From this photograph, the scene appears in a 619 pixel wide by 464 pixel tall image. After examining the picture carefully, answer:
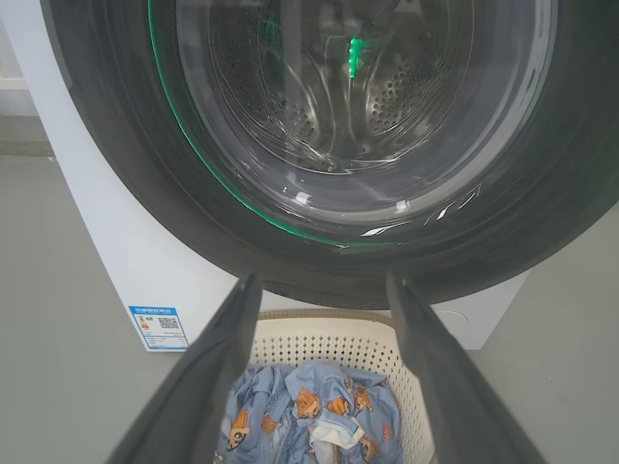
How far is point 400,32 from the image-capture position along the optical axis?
11.52 inches

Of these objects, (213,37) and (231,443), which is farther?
(231,443)

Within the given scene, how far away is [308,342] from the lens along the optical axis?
1.606ft

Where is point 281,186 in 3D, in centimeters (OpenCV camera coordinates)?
(-3.2, -5.1, 36.8)

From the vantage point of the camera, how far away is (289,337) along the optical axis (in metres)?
0.49

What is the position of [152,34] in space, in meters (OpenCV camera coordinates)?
(-0.122, -0.153, 0.249)

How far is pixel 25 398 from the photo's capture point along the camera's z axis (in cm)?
48.0

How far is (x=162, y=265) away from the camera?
41.7 cm

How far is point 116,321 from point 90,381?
110 mm

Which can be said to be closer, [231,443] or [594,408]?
[231,443]

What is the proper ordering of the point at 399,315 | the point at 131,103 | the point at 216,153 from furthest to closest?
the point at 216,153 → the point at 131,103 → the point at 399,315

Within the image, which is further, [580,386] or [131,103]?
[580,386]

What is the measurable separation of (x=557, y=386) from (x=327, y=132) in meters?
0.57

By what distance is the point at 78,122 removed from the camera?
1.005 ft

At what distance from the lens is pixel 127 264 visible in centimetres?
41.7

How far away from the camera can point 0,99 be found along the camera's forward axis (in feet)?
3.54

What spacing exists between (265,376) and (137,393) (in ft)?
0.66

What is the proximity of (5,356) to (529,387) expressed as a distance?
2.819ft

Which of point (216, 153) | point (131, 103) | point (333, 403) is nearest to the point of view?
point (131, 103)

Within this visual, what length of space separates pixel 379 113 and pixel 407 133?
38mm

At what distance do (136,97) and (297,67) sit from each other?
15.0 cm

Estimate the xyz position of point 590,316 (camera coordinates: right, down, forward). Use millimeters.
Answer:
(597, 180, 632)

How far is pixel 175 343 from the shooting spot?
0.52 meters
